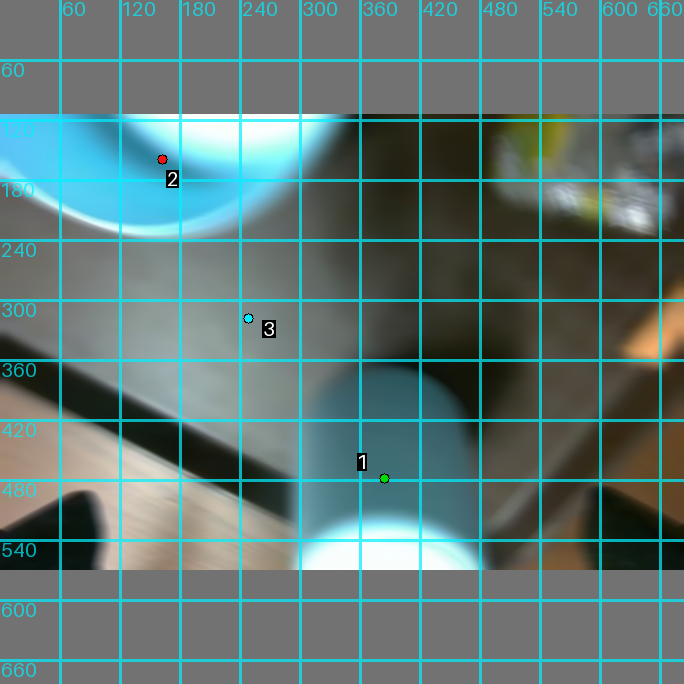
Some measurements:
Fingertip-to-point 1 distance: 1.9 in.
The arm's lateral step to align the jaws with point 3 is 1.6 in to the left.
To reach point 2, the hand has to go left.
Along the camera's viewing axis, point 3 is 7.6 in out.
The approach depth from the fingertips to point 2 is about 4.4 in.
